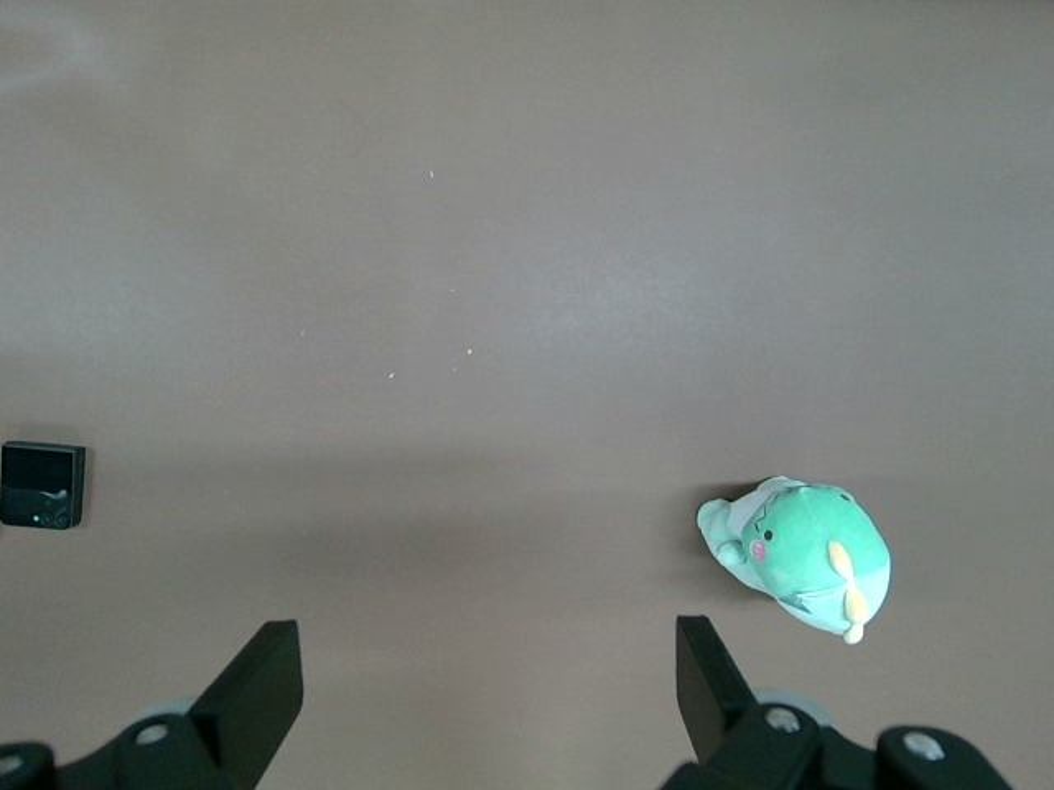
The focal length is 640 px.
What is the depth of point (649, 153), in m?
0.62
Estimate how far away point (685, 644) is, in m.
0.14
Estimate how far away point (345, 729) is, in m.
0.66
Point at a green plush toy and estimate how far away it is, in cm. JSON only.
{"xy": [802, 557], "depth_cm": 47.5}
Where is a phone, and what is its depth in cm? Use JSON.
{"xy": [43, 484], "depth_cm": 63.0}
